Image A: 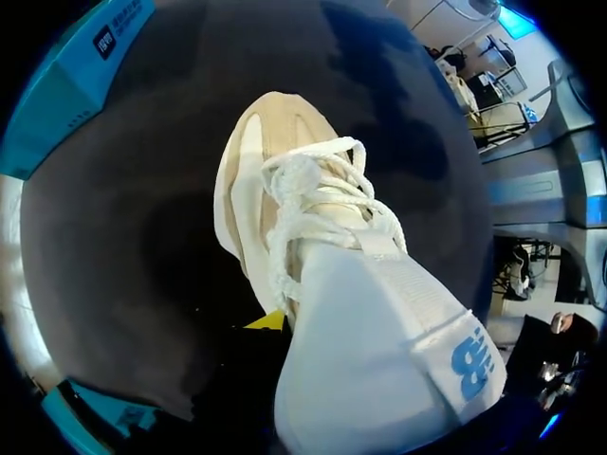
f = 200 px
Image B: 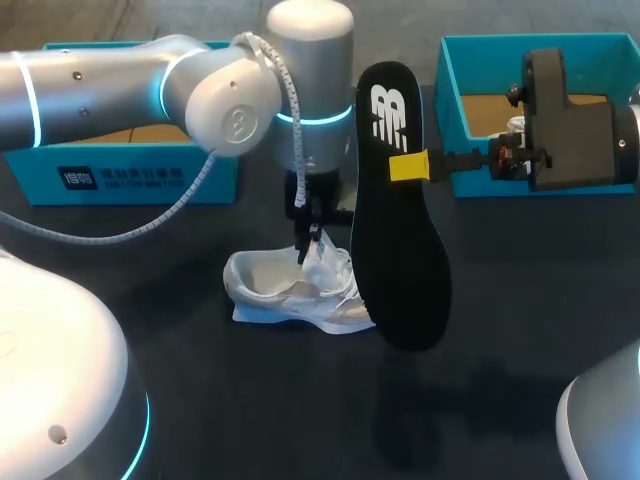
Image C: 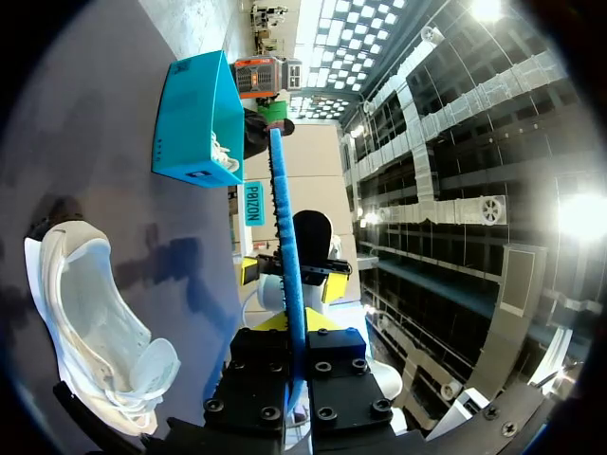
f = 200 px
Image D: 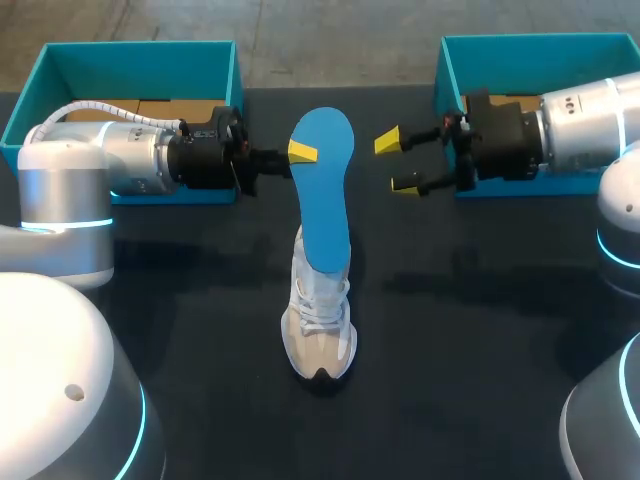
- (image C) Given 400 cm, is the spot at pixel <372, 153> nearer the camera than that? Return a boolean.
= false
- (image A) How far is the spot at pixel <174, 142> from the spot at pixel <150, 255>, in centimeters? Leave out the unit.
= 11.4
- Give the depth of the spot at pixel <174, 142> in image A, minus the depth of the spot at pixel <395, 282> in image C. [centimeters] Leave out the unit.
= -541.5
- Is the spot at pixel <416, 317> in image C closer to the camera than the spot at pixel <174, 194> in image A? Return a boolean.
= false
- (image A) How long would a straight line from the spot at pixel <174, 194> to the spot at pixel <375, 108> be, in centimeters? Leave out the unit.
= 25.1
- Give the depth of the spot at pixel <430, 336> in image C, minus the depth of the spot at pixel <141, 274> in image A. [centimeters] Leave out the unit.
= 369.7
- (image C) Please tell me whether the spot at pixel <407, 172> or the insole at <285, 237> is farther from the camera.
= spot at pixel <407, 172>
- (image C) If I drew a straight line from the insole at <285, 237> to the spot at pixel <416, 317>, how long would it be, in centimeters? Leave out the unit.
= 592.0
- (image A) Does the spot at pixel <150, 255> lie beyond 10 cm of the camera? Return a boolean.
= true
